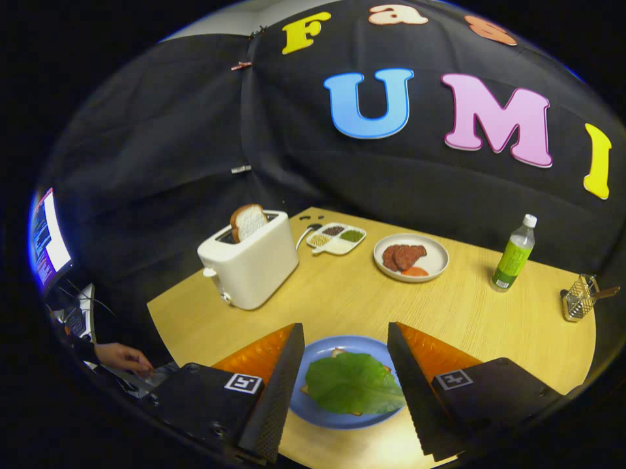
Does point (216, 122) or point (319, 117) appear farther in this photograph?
point (216, 122)

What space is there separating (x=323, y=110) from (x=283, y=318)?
79.0 cm

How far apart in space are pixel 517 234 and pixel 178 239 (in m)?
1.185

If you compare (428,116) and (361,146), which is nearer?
(428,116)

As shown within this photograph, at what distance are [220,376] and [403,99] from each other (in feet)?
2.487

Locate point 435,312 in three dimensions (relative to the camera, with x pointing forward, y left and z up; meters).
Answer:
(0.351, -0.243, -0.183)

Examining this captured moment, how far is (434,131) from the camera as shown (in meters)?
0.491

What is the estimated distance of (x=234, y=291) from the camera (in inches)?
15.46

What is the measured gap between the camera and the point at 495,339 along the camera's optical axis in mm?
240

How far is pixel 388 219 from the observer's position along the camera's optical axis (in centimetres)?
76.4

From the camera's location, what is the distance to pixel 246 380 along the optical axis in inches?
2.63

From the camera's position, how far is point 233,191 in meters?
1.024

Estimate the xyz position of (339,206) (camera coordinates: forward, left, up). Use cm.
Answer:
(89.0, -10.9, 13.8)

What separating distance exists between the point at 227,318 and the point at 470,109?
0.883 metres

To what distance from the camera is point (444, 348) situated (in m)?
0.086

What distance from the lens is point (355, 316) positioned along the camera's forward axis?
0.385 m

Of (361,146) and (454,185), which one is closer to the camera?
(454,185)

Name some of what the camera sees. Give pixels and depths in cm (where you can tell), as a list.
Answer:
- wire holder [579, 299]
- lit screen [48, 238]
- green bottle [514, 254]: 29.5 cm
- white tray [437, 258]: 50.1 cm
- blue plate [341, 348]
- green leaf [351, 384]
